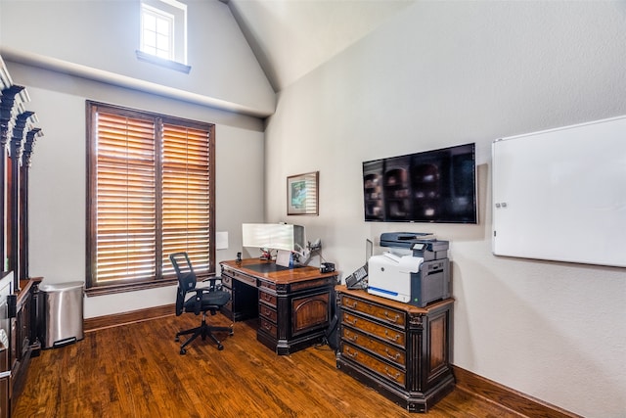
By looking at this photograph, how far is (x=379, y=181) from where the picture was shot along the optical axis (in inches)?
120

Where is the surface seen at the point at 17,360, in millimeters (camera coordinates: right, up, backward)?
(-2431, -1246, -2438)

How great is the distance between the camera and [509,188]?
2.18 metres

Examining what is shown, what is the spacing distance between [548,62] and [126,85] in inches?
175

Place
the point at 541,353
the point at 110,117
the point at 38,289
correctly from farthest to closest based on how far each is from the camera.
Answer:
the point at 110,117 → the point at 38,289 → the point at 541,353

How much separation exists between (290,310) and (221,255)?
6.77 feet

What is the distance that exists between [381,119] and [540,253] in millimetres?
1845

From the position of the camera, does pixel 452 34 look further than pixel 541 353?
Yes

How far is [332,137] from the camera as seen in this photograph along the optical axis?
3729 millimetres

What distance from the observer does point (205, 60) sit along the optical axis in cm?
420

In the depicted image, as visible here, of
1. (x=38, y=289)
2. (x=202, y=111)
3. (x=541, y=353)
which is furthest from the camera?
(x=202, y=111)

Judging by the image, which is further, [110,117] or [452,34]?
[110,117]

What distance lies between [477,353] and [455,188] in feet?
4.40

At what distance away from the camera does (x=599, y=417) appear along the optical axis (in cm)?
183

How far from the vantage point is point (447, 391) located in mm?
2389

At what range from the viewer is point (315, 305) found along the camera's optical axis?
3283 mm

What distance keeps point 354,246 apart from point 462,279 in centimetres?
123

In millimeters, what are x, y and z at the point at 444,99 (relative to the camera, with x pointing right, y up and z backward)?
(1156, 962, -2605)

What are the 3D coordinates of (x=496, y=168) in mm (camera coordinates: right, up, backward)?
(1386, 303, -2242)

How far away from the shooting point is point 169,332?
3656 mm

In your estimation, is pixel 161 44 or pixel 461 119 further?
pixel 161 44

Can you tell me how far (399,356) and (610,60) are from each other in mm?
2384

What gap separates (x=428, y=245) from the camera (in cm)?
233
